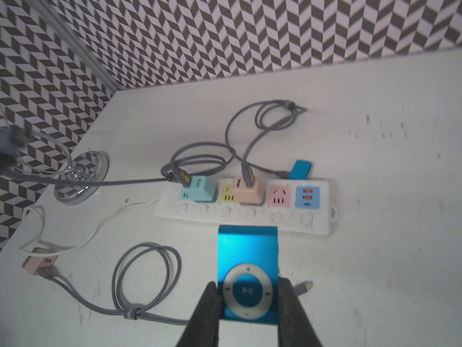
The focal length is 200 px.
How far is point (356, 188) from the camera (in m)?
0.307
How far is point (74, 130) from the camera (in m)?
0.649
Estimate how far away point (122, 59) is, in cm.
65.2
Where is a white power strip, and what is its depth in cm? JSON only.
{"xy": [311, 220], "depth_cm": 27.9}
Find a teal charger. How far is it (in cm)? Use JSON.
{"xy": [201, 191], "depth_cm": 31.2}
